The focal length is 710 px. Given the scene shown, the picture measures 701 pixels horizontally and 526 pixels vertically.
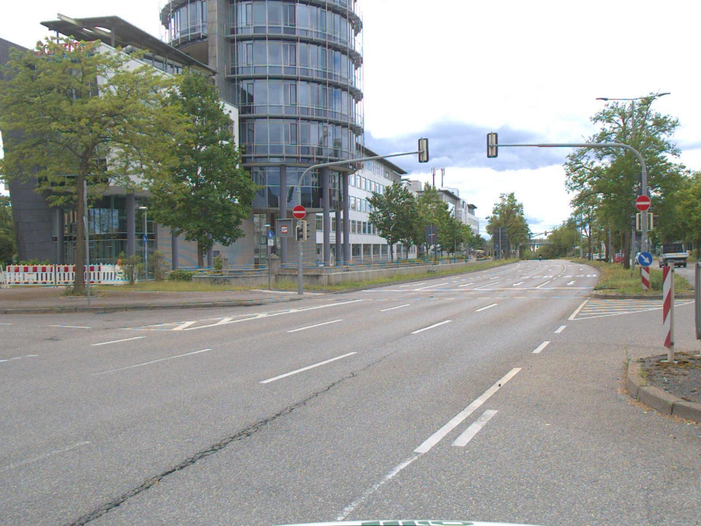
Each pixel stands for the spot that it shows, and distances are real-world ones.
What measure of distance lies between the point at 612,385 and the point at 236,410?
4445 mm

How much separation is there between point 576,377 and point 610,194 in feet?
89.8

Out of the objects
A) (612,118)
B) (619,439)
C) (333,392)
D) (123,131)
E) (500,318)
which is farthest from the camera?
(612,118)

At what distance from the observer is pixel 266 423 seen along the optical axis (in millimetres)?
7133

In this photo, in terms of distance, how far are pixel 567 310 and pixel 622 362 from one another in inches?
397

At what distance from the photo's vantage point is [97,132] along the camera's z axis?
25.3 metres

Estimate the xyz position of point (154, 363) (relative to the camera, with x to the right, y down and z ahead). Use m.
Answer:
(-3.26, 1.58, 11.91)

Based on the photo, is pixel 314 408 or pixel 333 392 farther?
pixel 333 392

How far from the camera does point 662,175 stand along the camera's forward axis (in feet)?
113

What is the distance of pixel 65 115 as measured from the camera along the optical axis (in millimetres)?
28192

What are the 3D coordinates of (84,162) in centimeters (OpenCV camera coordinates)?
(-1068, -383, 2886)

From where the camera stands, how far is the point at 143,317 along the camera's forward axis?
76.2 ft

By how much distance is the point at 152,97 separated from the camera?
29819 mm

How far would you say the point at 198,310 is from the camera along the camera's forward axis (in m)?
25.4

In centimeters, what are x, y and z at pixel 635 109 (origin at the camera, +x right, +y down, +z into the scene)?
(1861, -956, 4550)

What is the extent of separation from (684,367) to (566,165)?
42.7 metres

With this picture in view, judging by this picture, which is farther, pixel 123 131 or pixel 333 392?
pixel 123 131

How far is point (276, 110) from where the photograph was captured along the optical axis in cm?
6594

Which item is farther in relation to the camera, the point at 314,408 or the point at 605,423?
the point at 314,408

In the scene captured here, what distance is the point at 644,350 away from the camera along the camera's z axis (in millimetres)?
11301

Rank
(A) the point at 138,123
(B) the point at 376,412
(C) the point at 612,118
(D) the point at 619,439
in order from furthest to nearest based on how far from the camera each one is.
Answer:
(C) the point at 612,118 > (A) the point at 138,123 > (B) the point at 376,412 > (D) the point at 619,439

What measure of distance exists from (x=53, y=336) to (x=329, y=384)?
35.3 ft

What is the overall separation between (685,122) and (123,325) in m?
37.3
